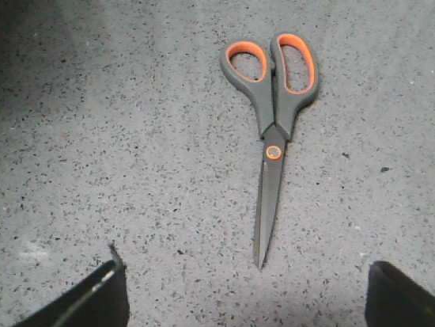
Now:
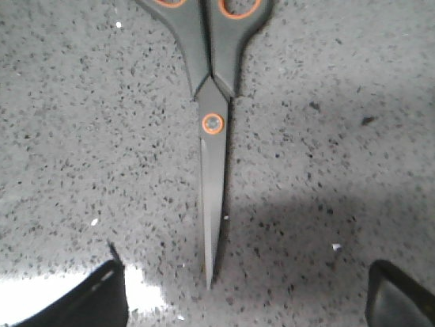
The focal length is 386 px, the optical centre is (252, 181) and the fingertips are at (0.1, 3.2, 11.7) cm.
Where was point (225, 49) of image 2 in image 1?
[285, 109]
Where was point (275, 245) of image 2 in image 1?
[314, 246]
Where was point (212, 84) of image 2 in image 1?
[275, 129]
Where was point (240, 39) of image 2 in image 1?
[296, 105]
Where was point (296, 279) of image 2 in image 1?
[330, 275]
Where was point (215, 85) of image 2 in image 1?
[277, 130]
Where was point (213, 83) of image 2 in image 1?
[275, 129]
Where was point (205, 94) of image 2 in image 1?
[269, 134]
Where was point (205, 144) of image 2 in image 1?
[266, 165]
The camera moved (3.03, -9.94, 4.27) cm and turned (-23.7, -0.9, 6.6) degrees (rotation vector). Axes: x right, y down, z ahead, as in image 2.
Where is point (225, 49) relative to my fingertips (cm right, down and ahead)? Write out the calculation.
Same point in image 1: (285, 109)
Lens distortion: small
Corrected for the turn = (285, 109) rotated by (23.7, 0.9, -6.6) degrees = (277, -87)
Disparity in y = -87 - 49 = -136 px
Pixels from centre = -87 - 181 = -268 px
Depth = (focal length × move down - pixels from centre × move ahead) / disparity = (386 × (-9.94) - (-268) × 4.27) / (-136) = (-3836.84 - (-1144.36)) / (-136) = -2692.48 / (-136) = 19.8 cm
Right of the camera = (x - centre x) × depth / focal length = (225 - 252) × 19.8 / 386 = -1.4 cm
Down from the camera = (y - centre y) × depth / focal length = (49 - 181) × 19.8 / 386 = -6.8 cm
From the fingertips = (right, down, depth) - fingertips = (-1.4, -6.8, 19.8) - (0.1, 3.2, 11.7) = (-1.5, -10.0, 8.1) cm
Between the fingers? no
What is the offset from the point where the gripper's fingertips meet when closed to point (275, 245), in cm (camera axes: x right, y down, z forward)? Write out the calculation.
Same point in image 1: (314, 246)
Lens distortion: small
Corrected for the turn = (314, 246) rotated by (23.7, 0.9, -6.6) degrees = (319, 76)
Disparity in y = 76 - 245 = -169 px
Pixels from centre = 76 - 181 = -105 px
Depth = (focal length × move down - pixels from centre × move ahead) / disparity = (386 × (-9.94) - (-105) × 4.27) / (-169) = (-3836.84 - (-448.35)) / (-169) = -3388.49 / (-169) = 20.1 cm
Right of the camera = (x - centre x) × depth / focal length = (275 - 252) × 20.1 / 386 = 1.2 cm
Down from the camera = (y - centre y) × depth / focal length = (245 - 181) × 20.1 / 386 = 3.3 cm
From the fingertips = (right, down, depth) - fingertips = (1.2, 3.3, 20.1) - (0.1, 3.2, 11.7) = (1.1, 0.1, 8.4) cm
Between the fingers? no
